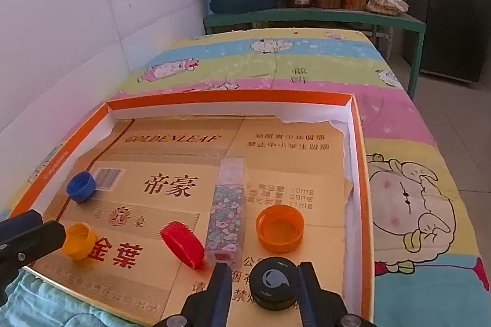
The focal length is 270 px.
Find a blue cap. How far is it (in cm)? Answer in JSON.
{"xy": [82, 186], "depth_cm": 21.0}
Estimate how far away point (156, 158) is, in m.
0.242
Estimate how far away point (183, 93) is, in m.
0.271
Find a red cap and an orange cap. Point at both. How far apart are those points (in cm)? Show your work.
Red cap: at (177, 235), depth ≈ 14.8 cm
Orange cap: at (280, 223), depth ≈ 17.5 cm
Difference across the image ≈ 6.0 cm
Depth difference = 17.5 - 14.8 = 2.7 cm
Straight-line distance = √(difference across the image² + depth difference²) = √(6.0² + 2.7²) = 6.6 cm
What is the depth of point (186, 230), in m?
0.151
